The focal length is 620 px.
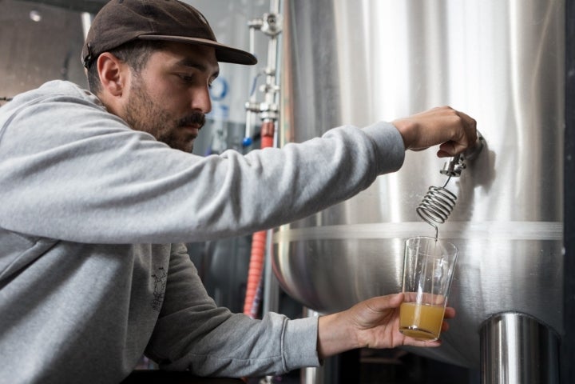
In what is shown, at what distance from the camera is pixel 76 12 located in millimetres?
1864

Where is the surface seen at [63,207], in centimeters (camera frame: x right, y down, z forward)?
(-22, 2, 61)

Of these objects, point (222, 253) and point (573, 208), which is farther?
point (222, 253)

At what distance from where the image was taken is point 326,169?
62cm

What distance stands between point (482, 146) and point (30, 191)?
50cm

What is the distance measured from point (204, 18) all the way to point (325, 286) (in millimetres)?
438

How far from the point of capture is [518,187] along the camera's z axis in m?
0.71

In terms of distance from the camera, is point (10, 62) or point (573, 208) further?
point (10, 62)

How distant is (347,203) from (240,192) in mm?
294

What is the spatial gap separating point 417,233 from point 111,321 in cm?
39

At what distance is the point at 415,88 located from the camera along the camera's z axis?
80 cm

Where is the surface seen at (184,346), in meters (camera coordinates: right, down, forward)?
(-0.15, 0.23, 0.92)

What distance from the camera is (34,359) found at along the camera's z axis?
25.8 inches

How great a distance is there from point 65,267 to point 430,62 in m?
0.50

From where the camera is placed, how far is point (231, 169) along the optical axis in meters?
0.62

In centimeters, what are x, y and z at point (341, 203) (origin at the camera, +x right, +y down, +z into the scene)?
(8, 2, 88)

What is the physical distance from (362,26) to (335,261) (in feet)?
1.11

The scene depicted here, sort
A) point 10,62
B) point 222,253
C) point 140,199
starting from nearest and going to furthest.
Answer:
1. point 140,199
2. point 10,62
3. point 222,253

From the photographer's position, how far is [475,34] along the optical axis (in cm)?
75

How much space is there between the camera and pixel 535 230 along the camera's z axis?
705 mm

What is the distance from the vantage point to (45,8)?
6.01 ft

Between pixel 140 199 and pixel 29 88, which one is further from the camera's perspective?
pixel 29 88

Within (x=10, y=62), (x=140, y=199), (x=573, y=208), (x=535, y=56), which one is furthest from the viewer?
(x=10, y=62)
